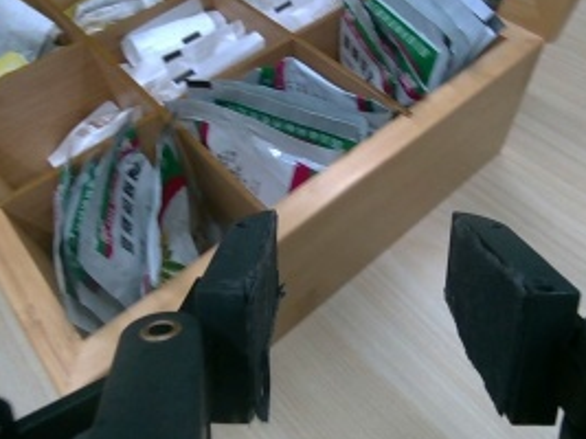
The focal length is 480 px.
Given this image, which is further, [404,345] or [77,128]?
[77,128]

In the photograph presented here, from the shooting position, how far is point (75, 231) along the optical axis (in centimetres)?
14.9

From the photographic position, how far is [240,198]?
0.17 meters

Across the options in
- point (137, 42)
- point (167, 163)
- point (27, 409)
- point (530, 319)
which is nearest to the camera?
point (530, 319)

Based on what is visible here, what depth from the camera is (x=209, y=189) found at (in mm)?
199

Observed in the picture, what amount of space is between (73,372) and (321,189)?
9.4 cm

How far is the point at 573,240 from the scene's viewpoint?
230mm

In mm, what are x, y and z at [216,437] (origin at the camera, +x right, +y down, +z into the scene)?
(-30, 87, 193)

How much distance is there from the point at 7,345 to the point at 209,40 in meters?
0.17

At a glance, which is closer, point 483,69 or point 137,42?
point 483,69

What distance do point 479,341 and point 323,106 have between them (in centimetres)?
12.5

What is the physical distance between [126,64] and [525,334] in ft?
0.76

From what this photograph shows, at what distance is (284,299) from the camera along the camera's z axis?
189 mm

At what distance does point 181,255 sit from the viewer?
195 millimetres

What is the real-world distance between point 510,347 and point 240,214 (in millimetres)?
124

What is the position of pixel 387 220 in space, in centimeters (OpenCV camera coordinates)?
(4.3, 0.0, 21.2)

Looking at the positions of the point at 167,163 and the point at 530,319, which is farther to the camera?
the point at 167,163

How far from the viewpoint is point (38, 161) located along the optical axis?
251 millimetres

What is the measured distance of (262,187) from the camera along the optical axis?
0.647 feet

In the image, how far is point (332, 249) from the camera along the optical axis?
190 mm

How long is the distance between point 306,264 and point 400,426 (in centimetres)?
7.7

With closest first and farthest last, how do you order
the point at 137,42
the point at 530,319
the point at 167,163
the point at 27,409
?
1. the point at 530,319
2. the point at 167,163
3. the point at 27,409
4. the point at 137,42

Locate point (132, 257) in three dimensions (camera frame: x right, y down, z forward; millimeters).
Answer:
(-56, 14, 173)
